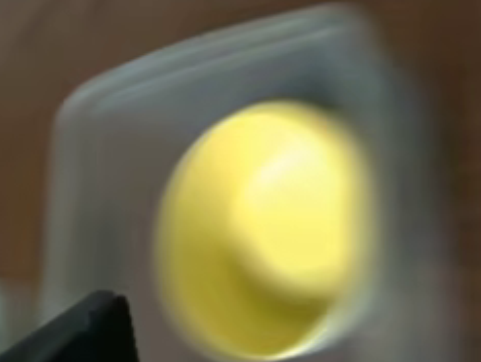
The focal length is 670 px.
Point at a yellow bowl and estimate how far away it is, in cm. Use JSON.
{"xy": [266, 214], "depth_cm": 34.9}
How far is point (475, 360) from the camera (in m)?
0.309
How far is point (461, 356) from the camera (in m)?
0.312
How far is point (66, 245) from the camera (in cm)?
33.6
